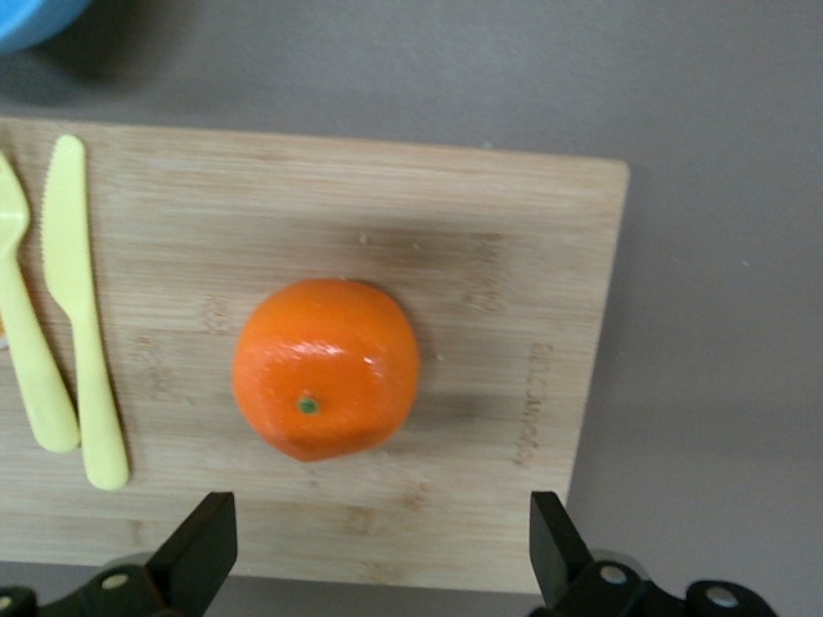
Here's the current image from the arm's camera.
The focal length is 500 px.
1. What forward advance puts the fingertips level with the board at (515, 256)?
Around 0.064 m.
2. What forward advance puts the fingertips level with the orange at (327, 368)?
Around 0.018 m.
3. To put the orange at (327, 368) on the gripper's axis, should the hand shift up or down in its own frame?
Up.
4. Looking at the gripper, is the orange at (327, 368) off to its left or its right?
Left.
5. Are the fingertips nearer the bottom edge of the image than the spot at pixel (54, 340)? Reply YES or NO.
YES.
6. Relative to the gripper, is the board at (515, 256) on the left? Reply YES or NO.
NO.
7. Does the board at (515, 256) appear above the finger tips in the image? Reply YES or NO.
YES.
